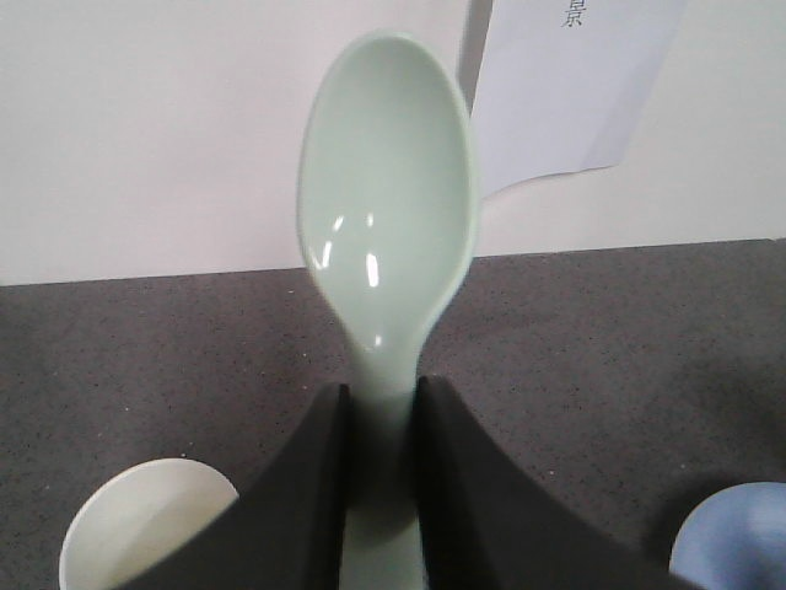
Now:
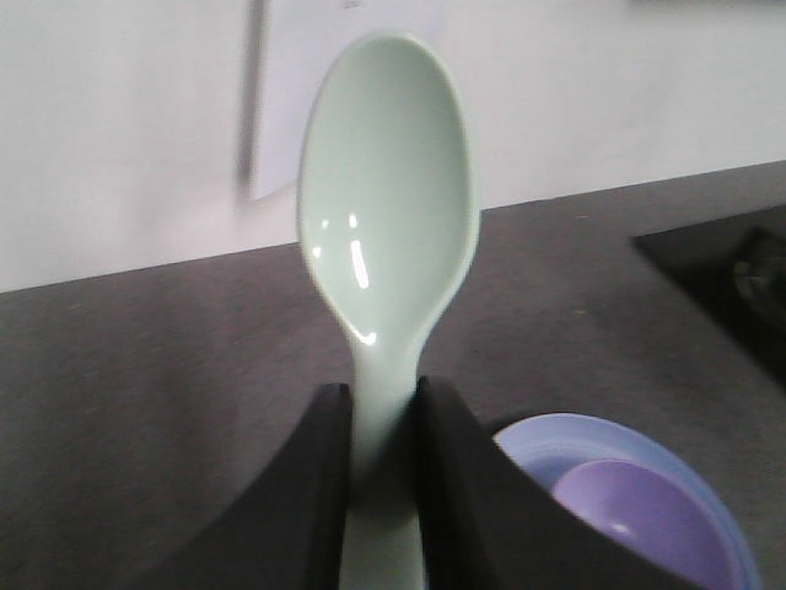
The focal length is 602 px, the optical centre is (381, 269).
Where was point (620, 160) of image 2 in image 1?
out of view
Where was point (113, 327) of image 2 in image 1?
[311, 320]
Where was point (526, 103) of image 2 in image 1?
[756, 136]
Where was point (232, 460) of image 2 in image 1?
hidden
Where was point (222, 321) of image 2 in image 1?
hidden
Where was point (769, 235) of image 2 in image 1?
out of view
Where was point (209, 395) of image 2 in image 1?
hidden
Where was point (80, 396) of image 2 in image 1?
[280, 379]
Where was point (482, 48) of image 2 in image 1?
[715, 75]
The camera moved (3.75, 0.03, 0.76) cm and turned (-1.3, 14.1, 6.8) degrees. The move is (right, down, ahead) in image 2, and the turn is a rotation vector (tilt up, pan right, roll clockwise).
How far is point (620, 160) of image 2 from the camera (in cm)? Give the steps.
Same point in image 1: out of view, so can't triangulate
Estimated depth ≈ 80.7 cm
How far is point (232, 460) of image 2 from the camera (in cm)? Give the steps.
Same point in image 1: hidden, so can't triangulate
Estimated depth ≈ 45.6 cm
